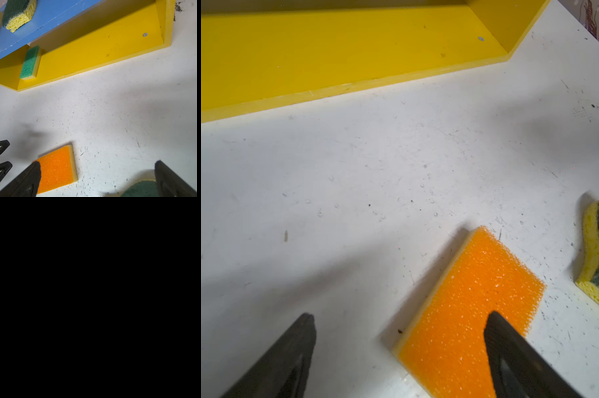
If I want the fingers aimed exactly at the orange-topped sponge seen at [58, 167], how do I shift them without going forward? 0.083 m to the left / 0.144 m down.
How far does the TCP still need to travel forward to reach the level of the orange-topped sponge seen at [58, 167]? 0.101 m.
